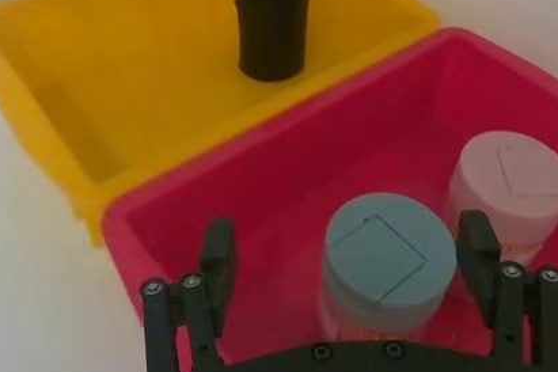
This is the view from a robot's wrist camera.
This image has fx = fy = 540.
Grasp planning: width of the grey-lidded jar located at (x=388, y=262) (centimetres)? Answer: Roughly 4.7 centimetres.
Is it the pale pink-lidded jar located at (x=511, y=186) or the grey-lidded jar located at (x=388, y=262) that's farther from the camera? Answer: The pale pink-lidded jar lies farther out.
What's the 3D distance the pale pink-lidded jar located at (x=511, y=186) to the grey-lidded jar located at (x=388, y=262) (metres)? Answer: 0.069 metres or so.
